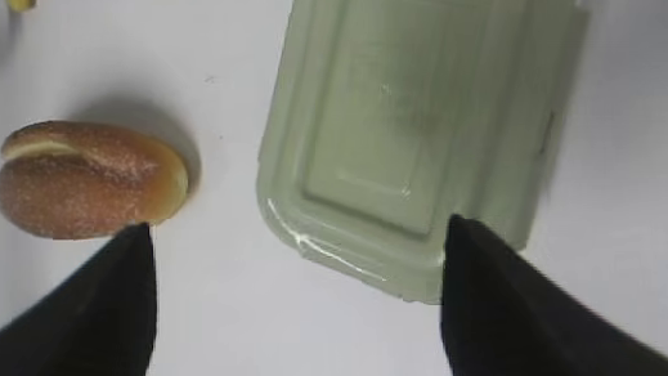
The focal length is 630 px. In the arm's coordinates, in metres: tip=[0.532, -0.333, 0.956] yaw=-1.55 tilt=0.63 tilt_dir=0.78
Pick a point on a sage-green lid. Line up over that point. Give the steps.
Sage-green lid: pixel (435, 22)
Where the gripper would land: (430, 209)
Gap right in the image ≈ 0.002 m
Gap up in the image ≈ 0.065 m
Image right, in the arm's axes = (cos(yaw), sin(yaw)) = (cos(-1.55), sin(-1.55)) = (0.021, -1.000)
Image up, in the arm's axes = (-sin(yaw), cos(yaw)) = (1.000, 0.021)
Move = gap right × image right + gap up × image up = 0.002 × (0.021, -1.000) + 0.065 × (1.000, 0.021) = (0.065, -0.001) m
New position = tip + move = (0.532, -0.333) + (0.065, -0.001) = (0.597, -0.334) m
Length of the move = √(0.065² + (-0.001)²) = 0.065 m
Lined up before the move (within 0.02 m)? 0.065 ≥ 0.02, so no
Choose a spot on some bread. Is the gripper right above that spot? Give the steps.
Bread: pixel (72, 179)
Where the gripper would land: (430, 209)
Gap right in the image ≈ -0.179 m
Gap up in the image ≈ 0.007 m
Image right, in the arm's axes = (cos(yaw), sin(yaw)) = (cos(-1.55), sin(-1.55)) = (0.021, -1.000)
Image up, in the arm's axes = (-sin(yaw), cos(yaw)) = (1.000, 0.021)
Move = gap right × image right + gap up × image up = -0.179 × (0.021, -1.000) + 0.007 × (1.000, 0.021) = (0.003, 0.179) m
New position = tip + move = (0.532, -0.333) + (0.003, 0.179) = (0.535, -0.154) m
Length of the move = √(0.003² + 0.179²) = 0.179 m
Lined up (within 0.02 m)? 0.179 ≥ 0.02, so no
